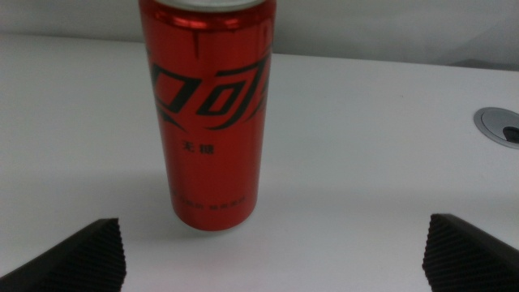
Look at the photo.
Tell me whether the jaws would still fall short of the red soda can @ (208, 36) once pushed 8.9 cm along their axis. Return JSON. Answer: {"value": false}
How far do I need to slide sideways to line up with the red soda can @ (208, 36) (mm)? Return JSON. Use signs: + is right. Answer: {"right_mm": -25}
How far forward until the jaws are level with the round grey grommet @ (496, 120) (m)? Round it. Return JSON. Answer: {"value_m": 0.23}
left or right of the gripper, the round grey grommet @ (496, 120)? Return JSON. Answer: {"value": "right"}
